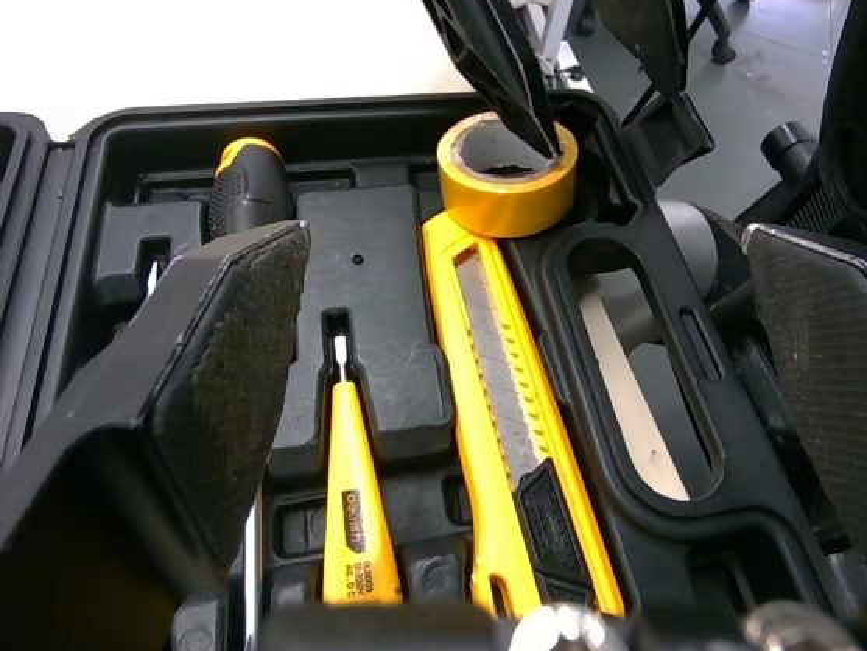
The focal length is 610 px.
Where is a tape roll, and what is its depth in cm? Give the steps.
Pixel: (503, 190)
Endpoints: (439, 169), (573, 184)
Size in pixels = sqrt((573 - 439)^2 + (184 - 169)^2) = 135 px
True size: about 4.8 cm
Depth = focal length * true size / size in pixels = 610 * 4.8 / 135 = 21.7 cm
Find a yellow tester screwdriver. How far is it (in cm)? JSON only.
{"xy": [361, 567], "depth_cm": 14.5}
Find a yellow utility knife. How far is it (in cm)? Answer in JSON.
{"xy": [540, 553], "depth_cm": 15.3}
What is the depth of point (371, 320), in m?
0.189
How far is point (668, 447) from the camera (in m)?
0.184
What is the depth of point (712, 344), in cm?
19.4
